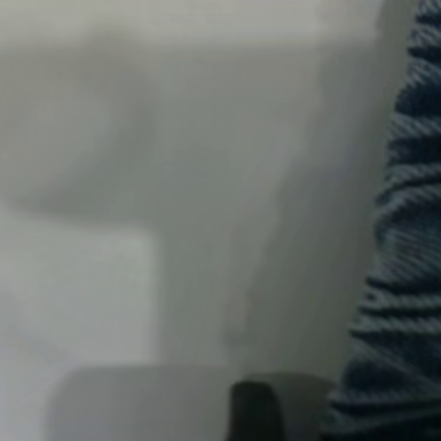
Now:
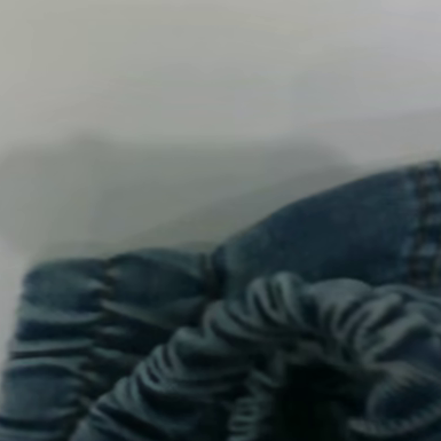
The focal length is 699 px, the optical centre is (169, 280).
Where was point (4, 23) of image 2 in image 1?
out of view
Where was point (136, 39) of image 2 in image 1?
out of view
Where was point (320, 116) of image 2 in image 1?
out of view
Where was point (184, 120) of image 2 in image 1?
out of view
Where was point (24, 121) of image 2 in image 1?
out of view
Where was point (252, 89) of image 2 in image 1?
out of view
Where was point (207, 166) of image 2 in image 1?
out of view
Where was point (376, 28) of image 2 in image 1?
out of view
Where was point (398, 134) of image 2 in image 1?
out of view
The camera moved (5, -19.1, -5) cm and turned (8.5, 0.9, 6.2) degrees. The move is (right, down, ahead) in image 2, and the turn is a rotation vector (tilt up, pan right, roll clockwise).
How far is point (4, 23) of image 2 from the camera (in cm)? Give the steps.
Same point in image 1: out of view, so can't triangulate
Estimated depth ~ 17.1 cm
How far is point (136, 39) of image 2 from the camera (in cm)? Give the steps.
Same point in image 1: out of view, so can't triangulate
Estimated depth ~ 17.5 cm
